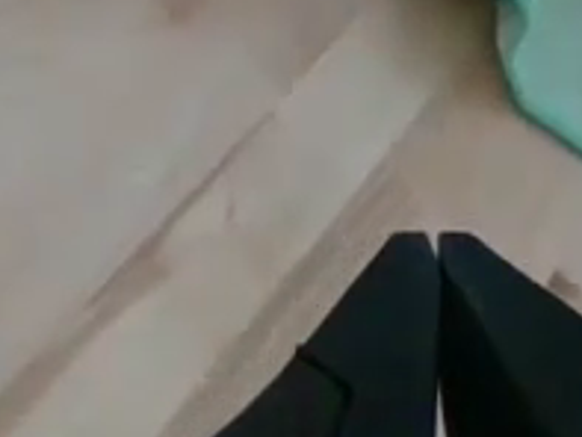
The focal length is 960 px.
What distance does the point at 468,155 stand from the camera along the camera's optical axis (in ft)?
1.34

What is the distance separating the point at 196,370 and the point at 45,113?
0.10 metres

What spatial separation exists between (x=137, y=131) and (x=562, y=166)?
0.20 metres

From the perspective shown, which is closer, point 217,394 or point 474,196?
point 217,394

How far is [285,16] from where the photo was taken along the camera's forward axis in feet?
1.23

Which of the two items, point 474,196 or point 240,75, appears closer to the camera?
point 240,75

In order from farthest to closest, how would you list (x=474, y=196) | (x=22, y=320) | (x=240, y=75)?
(x=474, y=196), (x=240, y=75), (x=22, y=320)

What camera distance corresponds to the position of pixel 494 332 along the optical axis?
0.263 ft

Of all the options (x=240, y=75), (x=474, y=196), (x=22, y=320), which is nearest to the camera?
(x=22, y=320)

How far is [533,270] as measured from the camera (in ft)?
1.37

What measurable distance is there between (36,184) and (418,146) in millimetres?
157

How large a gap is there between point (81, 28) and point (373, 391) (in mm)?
288

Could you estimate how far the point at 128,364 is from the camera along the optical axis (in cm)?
32.7

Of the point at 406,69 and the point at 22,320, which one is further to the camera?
the point at 406,69

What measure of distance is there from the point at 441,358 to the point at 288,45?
0.30 m

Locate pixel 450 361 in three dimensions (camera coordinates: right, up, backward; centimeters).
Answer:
(1.5, -1.3, -9.1)

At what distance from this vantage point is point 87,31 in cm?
33.6

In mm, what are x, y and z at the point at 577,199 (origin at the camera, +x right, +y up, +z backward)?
(133, 9, -437)

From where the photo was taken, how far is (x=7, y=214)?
1.034 ft

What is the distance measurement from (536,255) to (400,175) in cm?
7.7

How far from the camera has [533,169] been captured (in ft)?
1.40

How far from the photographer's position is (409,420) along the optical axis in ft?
0.22

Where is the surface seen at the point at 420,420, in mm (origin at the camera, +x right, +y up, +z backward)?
(9, -14, -66)
